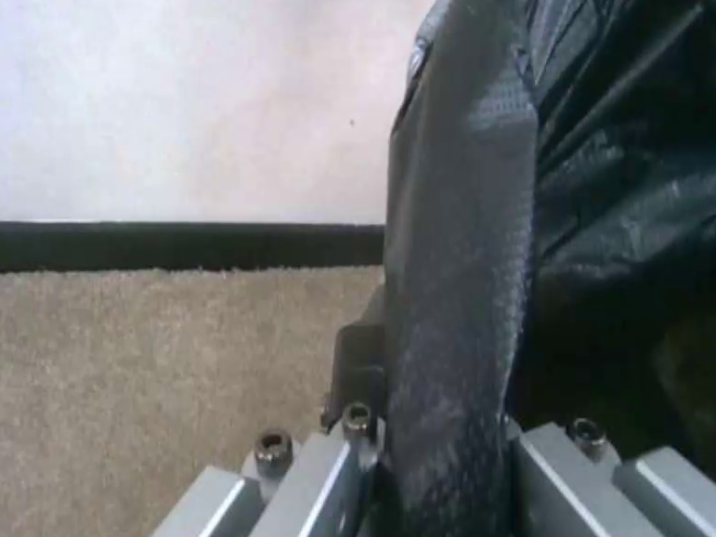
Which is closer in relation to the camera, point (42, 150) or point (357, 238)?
point (42, 150)

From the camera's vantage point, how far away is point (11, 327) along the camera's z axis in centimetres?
47.6

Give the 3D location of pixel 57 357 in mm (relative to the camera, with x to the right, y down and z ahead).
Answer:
(-310, 69, 471)

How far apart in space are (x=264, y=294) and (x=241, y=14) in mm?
250

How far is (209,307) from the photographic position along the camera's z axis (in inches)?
21.15

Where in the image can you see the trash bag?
(451, 307)

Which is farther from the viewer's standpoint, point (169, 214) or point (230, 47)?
point (169, 214)

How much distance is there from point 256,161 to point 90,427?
0.853 feet

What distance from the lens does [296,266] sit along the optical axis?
592mm

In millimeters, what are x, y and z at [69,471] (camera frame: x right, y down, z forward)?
(-266, 140, 419)

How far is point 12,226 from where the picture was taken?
0.485m

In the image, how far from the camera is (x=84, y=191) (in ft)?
1.590

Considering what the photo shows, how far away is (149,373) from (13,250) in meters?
0.182

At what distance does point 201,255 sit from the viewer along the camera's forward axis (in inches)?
21.71

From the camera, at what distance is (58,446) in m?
0.428

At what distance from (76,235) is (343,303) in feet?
1.009

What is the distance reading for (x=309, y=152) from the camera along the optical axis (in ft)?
1.675
